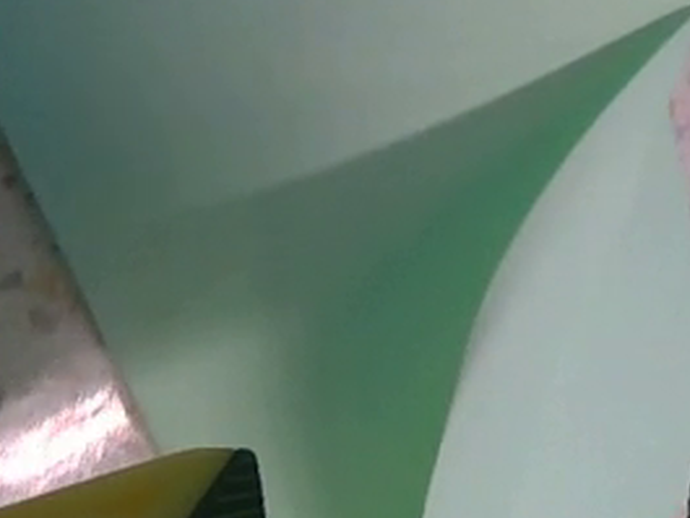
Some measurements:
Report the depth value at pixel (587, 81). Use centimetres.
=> approx. 14.8 cm
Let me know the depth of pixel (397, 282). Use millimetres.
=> approx. 137 mm
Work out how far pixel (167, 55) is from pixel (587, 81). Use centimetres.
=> approx. 6.7 cm
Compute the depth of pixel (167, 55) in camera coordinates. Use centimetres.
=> approx. 11.2 cm
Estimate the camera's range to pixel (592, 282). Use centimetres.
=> approx. 15.9 cm
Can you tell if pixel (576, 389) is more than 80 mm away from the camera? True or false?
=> true
